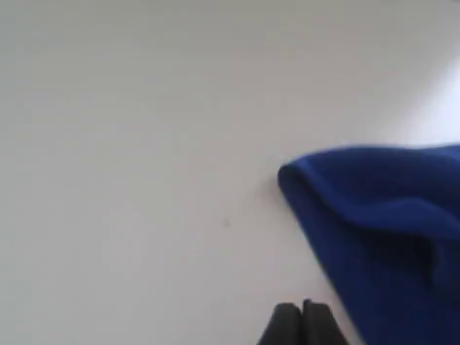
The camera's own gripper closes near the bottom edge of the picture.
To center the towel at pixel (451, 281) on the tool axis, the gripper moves 9 cm right and 6 cm down.
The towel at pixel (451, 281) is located 17 cm from the end effector's fingertips.
